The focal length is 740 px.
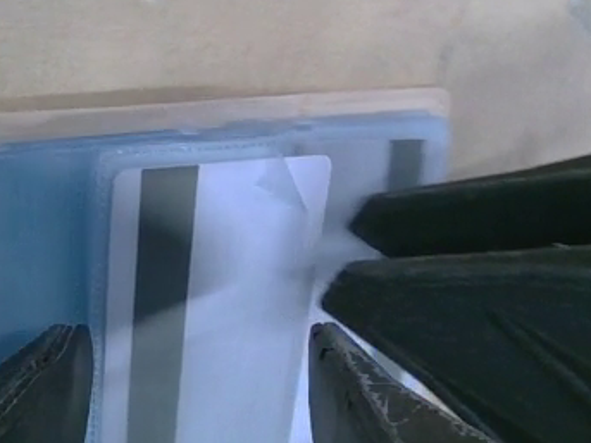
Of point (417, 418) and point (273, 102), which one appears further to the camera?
point (273, 102)

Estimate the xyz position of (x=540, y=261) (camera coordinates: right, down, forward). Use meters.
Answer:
(0.047, 0.008, 0.149)

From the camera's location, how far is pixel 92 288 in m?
0.155

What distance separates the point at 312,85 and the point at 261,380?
0.252 ft

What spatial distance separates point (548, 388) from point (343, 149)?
0.254 ft

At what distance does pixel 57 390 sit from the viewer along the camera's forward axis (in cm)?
11.3

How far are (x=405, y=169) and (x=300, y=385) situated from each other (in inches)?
2.68

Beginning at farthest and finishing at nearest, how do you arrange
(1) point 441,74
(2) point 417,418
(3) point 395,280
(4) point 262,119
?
(1) point 441,74 → (4) point 262,119 → (3) point 395,280 → (2) point 417,418

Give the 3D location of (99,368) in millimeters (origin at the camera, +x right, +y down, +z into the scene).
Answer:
(-43, 32, 159)

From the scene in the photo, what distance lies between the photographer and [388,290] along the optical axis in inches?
6.25

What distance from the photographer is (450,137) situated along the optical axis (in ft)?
0.775

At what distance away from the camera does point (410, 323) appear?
16.0 centimetres

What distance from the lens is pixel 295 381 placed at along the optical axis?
199mm

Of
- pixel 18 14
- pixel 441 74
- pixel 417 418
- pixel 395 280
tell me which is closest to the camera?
pixel 417 418

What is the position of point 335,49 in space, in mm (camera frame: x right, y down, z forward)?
(10, -45, 193)

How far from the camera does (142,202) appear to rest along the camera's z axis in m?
0.152

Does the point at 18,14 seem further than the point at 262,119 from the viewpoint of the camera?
No

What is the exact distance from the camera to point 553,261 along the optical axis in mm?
148

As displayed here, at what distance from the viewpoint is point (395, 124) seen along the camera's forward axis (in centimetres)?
21.4

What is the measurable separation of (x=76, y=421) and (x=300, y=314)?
0.075 meters

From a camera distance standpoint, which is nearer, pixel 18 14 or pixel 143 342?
pixel 18 14

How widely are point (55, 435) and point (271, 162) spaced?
0.265 ft
